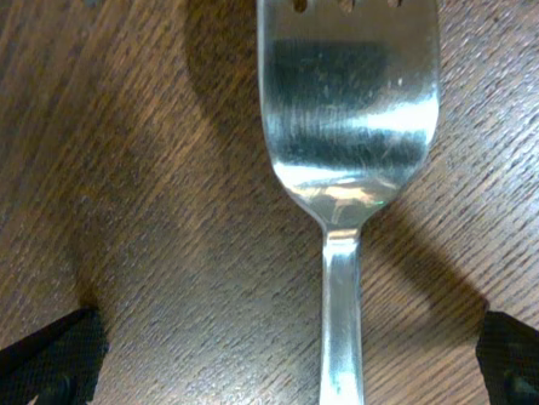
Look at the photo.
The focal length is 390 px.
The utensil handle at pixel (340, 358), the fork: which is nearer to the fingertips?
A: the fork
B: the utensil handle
B
